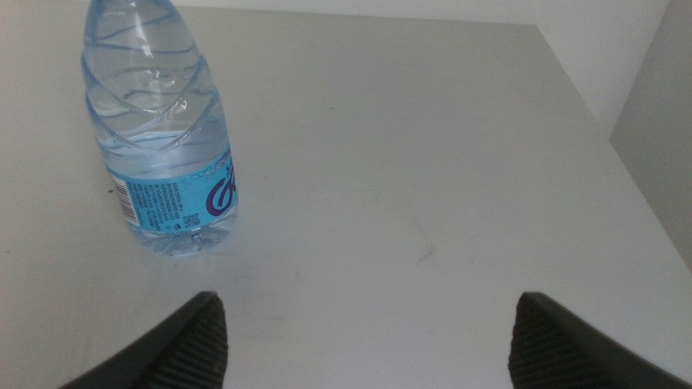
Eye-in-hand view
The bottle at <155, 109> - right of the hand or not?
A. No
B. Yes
A.

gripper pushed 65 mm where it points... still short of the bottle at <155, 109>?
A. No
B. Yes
B.

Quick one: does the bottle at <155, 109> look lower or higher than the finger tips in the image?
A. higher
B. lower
A.

